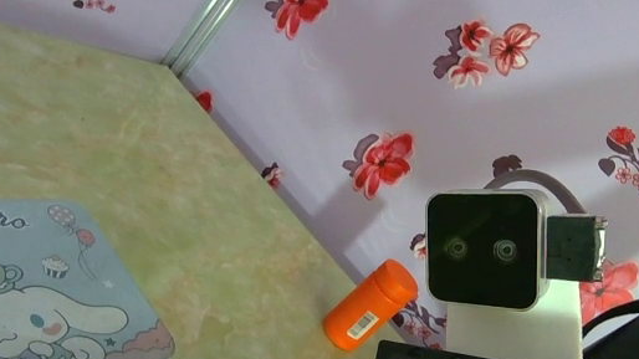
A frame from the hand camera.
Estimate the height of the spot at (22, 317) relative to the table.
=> The spot at (22, 317) is 2.9 in above the table.
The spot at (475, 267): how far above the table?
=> The spot at (475, 267) is 10.2 in above the table.
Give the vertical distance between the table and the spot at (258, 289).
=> The spot at (258, 289) is 0.0 in above the table.
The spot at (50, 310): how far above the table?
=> The spot at (50, 310) is 2.9 in above the table.
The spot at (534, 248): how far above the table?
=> Relative to the table, the height of the spot at (534, 248) is 11.0 in.
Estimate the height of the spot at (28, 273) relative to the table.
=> Relative to the table, the height of the spot at (28, 273) is 2.9 in.
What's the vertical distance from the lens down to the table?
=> The camera is 11.9 in above the table.
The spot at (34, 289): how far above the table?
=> Relative to the table, the height of the spot at (34, 289) is 2.9 in.
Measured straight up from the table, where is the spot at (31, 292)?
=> The spot at (31, 292) is 2.9 in above the table.
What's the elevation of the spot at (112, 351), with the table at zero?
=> Measured up from the table, the spot at (112, 351) is at 2.9 in.
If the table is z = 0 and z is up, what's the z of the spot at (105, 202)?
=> Relative to the table, the height of the spot at (105, 202) is 0.0 in.
